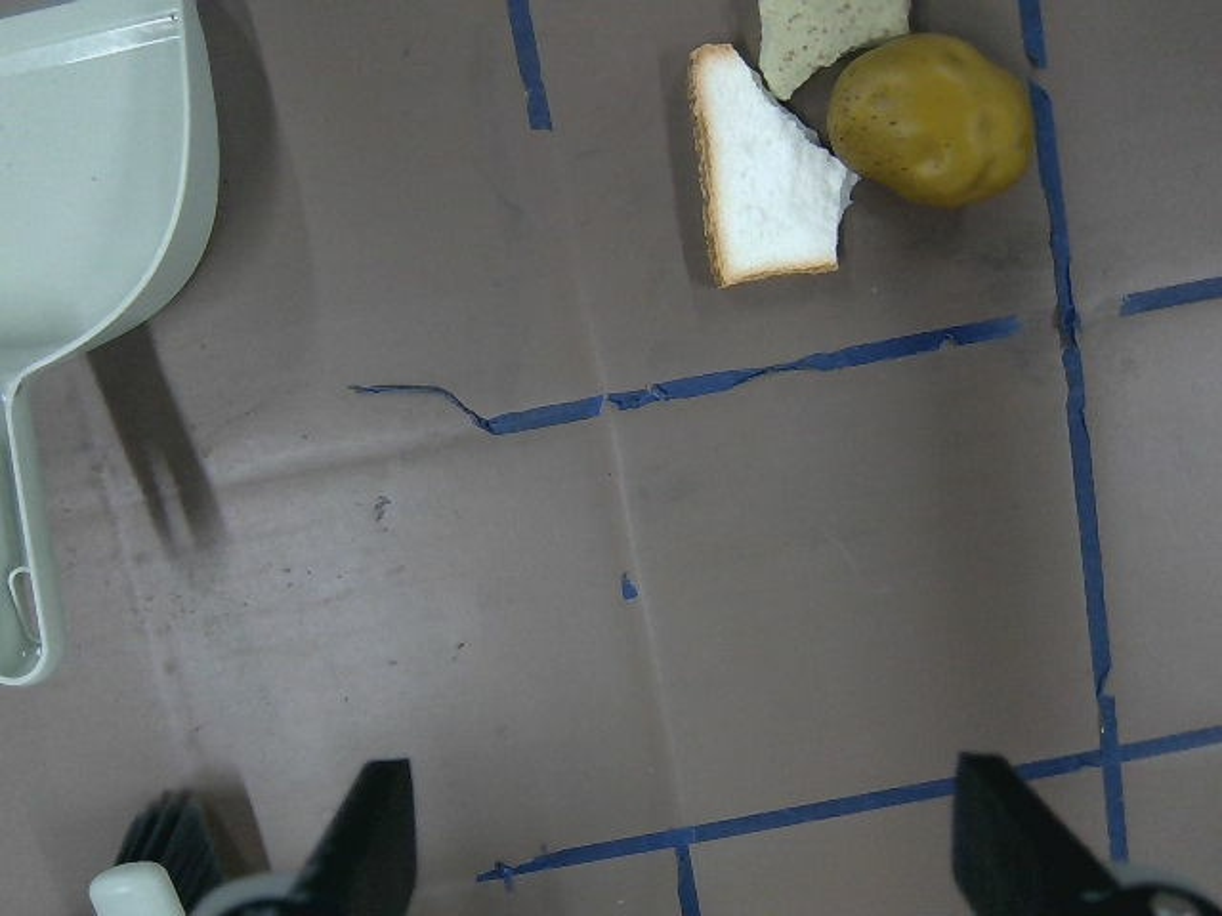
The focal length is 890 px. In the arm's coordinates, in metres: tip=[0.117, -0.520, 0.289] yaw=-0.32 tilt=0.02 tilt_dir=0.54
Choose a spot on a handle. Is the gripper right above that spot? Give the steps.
Handle: at (31, 615)
Where the gripper would land: (630, 518)
Offset right in the picture ≈ -0.260 m
Offset up in the picture ≈ -0.024 m
Picture right, in the arm's axes = (cos(yaw), sin(yaw)) = (cos(-0.32), sin(-0.32)) = (0.949, -0.315)
Picture up, in the arm's axes = (-sin(yaw), cos(yaw)) = (0.315, 0.949)
Move = offset right × picture right + offset up × picture up = -0.260 × (0.949, -0.315) + (-0.024) × (0.315, 0.949) = (-0.254, 0.059) m
Goal = tip + move = (0.117, -0.520) + (-0.254, 0.059) = (-0.137, -0.461) m
Length of the move = √((-0.254)² + 0.059²) = 0.261 m
Lined up (within 0.02 m)? 0.261 ≥ 0.02, so no
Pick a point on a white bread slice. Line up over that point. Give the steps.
White bread slice: at (774, 189)
Where the gripper would land: (630, 518)
Offset right in the picture ≈ 0.069 m
Offset up in the picture ≈ 0.159 m
Picture right, in the arm's axes = (cos(yaw), sin(yaw)) = (cos(-0.32), sin(-0.32)) = (0.949, -0.315)
Picture up, in the arm's axes = (-sin(yaw), cos(yaw)) = (0.315, 0.949)
Move = offset right × picture right + offset up × picture up = 0.069 × (0.949, -0.315) + 0.159 × (0.315, 0.949) = (0.116, 0.129) m
Goal = tip + move = (0.117, -0.520) + (0.116, 0.129) = (0.233, -0.391) m
Length of the move = √(0.116² + 0.129²) = 0.173 m
Already lined up (within 0.02 m)? 0.173 ≥ 0.02, so no
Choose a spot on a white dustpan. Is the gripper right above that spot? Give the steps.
White dustpan: at (107, 115)
Where the gripper would land: (630, 518)
Offset right in the picture ≈ -0.244 m
Offset up in the picture ≈ 0.200 m
Picture right, in the arm's axes = (cos(yaw), sin(yaw)) = (cos(-0.32), sin(-0.32)) = (0.949, -0.315)
Picture up, in the arm's axes = (-sin(yaw), cos(yaw)) = (0.315, 0.949)
Move = offset right × picture right + offset up × picture up = -0.244 × (0.949, -0.315) + 0.200 × (0.315, 0.949) = (-0.169, 0.267) m
Goal = tip + move = (0.117, -0.520) + (-0.169, 0.267) = (-0.052, -0.253) m
Length of the move = √((-0.169)² + 0.267²) = 0.316 m
Lined up (within 0.02 m)? 0.316 ≥ 0.02, so no
